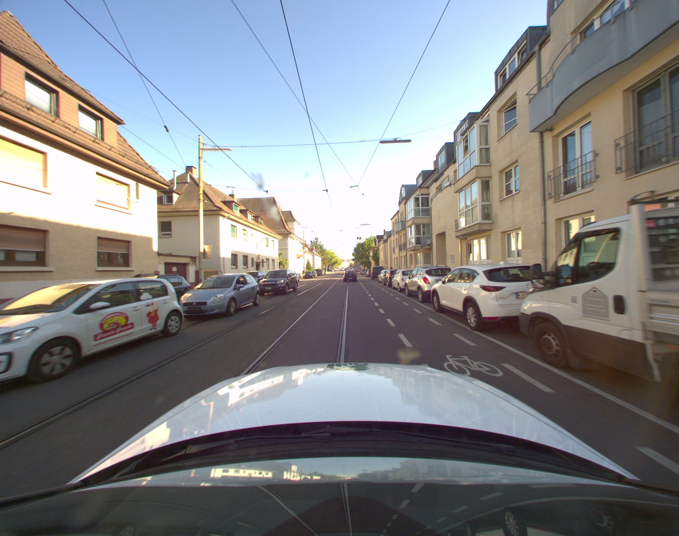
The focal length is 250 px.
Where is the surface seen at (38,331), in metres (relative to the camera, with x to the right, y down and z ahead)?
(-4.36, 0.91, 3.62)

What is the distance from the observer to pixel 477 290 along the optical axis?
6.12 metres

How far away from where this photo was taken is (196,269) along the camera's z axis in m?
19.1

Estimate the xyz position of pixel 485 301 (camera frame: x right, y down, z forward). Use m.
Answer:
(3.29, 0.81, 5.89)

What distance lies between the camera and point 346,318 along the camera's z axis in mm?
7669

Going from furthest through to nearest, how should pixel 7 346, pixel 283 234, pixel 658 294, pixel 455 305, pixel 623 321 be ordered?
pixel 283 234, pixel 455 305, pixel 7 346, pixel 623 321, pixel 658 294

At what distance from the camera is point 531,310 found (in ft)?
14.5

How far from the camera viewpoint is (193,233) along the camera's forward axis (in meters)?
22.6

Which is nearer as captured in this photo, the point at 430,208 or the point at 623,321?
the point at 623,321

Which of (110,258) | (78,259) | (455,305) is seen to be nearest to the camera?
(455,305)

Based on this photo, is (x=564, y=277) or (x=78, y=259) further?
(x=78, y=259)

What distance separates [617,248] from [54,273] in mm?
16051

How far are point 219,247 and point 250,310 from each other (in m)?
15.3

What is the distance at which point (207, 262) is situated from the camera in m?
22.6

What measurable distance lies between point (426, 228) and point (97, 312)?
2418 centimetres

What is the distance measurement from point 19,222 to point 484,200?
63.2 feet

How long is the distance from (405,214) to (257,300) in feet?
75.7

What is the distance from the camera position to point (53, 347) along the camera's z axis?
3775 millimetres

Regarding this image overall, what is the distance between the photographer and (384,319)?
7682 millimetres

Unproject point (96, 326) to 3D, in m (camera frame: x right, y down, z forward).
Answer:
(-4.29, 1.02, 4.39)

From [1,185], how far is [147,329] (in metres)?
8.64

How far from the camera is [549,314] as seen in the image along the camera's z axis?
4011 mm

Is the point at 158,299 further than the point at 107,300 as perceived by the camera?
Yes
